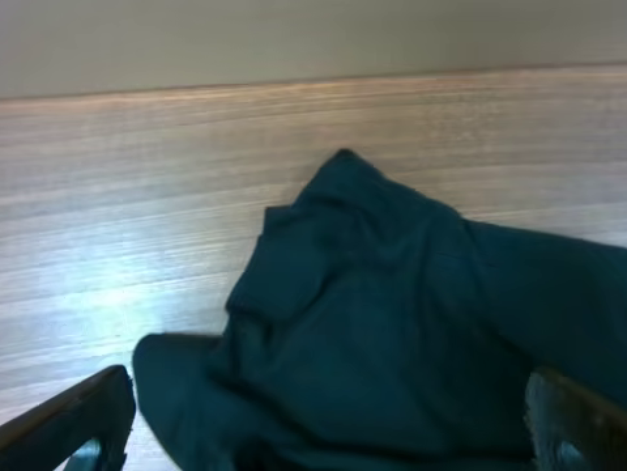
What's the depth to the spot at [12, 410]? 35.9 cm
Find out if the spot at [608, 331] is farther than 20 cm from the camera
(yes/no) yes
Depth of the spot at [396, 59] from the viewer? 37.9 cm
